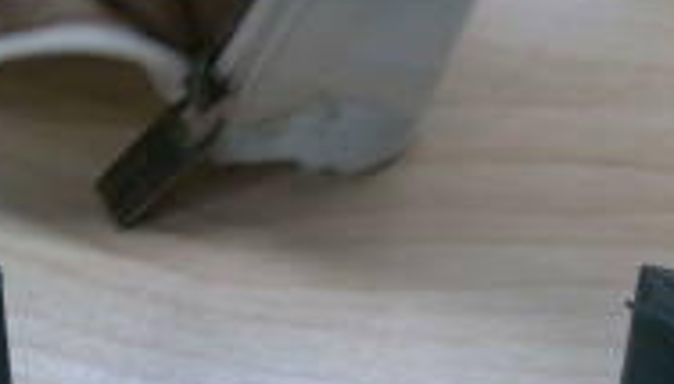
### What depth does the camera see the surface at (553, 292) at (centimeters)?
~12.8 centimeters

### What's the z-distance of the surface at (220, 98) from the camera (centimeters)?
~12.0 centimeters

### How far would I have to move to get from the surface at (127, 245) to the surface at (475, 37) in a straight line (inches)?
~3.1 inches

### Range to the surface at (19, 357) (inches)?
~4.5 inches

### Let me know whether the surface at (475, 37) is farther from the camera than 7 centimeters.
Yep

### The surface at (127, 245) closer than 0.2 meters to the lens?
Yep

